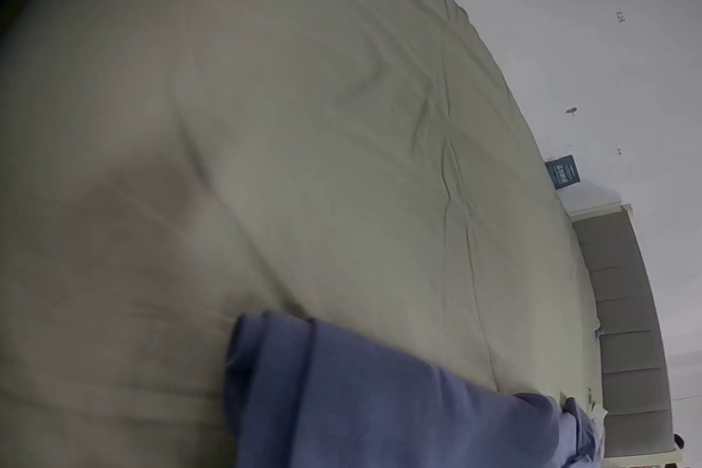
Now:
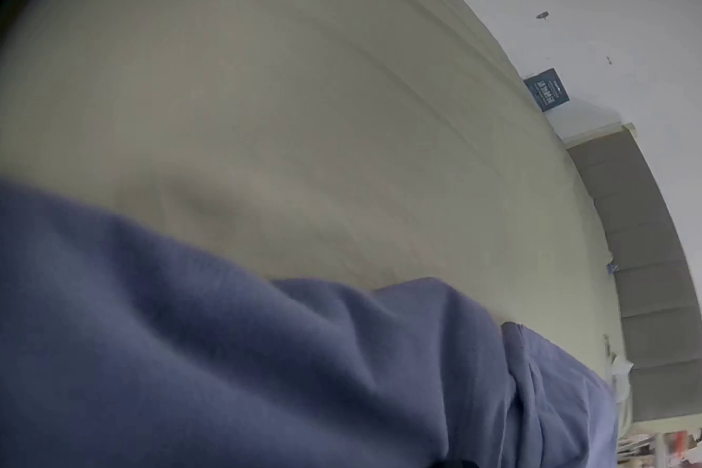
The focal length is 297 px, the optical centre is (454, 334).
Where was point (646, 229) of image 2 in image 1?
[630, 301]
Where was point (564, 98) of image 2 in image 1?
[576, 180]
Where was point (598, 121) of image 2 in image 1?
[601, 200]
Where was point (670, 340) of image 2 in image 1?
[639, 394]
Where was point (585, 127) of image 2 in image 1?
[589, 202]
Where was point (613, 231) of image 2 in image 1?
[602, 300]
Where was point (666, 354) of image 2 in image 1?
[636, 405]
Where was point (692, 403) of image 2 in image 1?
[654, 444]
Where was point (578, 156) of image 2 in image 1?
[580, 231]
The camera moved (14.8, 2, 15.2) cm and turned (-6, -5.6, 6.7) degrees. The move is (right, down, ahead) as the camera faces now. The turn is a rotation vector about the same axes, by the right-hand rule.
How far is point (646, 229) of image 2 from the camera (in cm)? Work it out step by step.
Match in image 1: (630, 301)
Lens distortion: too large to triangulate
Depth by eye ≈ 82.8 cm
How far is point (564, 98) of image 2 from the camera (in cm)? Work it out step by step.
Match in image 1: (576, 180)
Lens distortion: too large to triangulate
Depth by eye ≈ 88.9 cm
